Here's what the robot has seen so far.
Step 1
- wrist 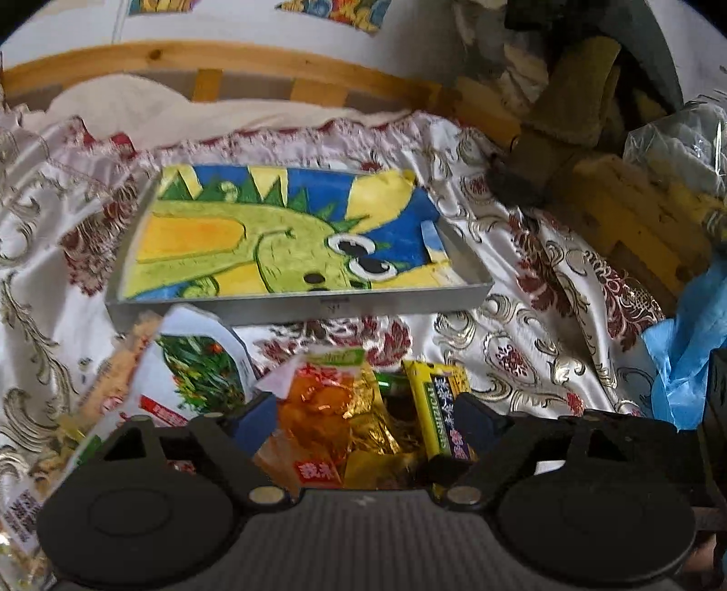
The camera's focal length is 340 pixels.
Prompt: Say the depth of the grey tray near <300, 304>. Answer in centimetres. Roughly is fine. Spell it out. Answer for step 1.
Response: twenty-six centimetres

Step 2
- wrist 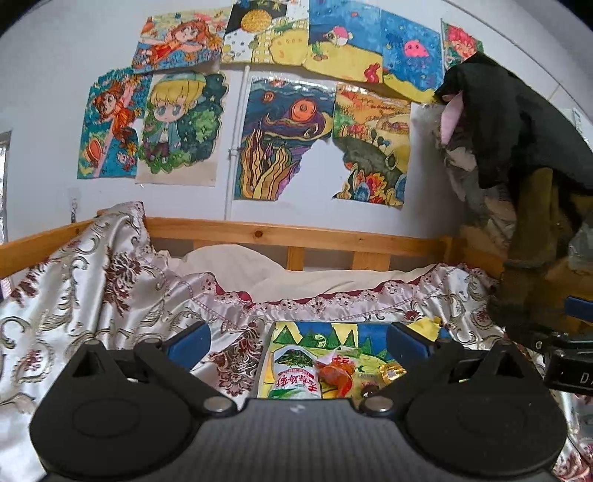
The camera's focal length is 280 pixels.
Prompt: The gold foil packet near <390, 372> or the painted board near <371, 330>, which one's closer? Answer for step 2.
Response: the gold foil packet

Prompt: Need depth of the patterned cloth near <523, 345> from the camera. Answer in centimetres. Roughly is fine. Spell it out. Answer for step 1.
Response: thirty-seven centimetres

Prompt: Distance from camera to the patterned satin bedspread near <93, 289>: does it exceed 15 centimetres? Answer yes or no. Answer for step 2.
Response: yes

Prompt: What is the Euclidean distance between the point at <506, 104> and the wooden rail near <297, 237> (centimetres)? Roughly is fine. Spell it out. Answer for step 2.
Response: sixty-five centimetres

